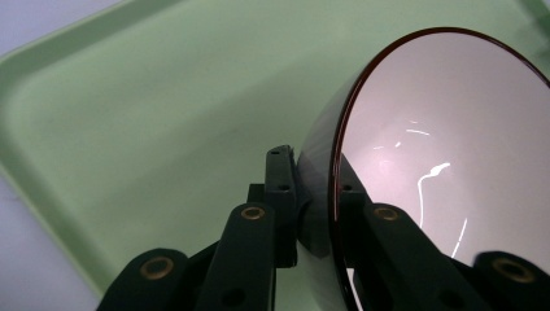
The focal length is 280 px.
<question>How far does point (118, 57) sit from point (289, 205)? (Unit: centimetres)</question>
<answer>15.6 centimeters</answer>
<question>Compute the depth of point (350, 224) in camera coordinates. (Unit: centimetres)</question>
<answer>7.9 centimeters</answer>
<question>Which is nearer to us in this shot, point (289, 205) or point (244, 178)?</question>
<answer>Point (289, 205)</answer>
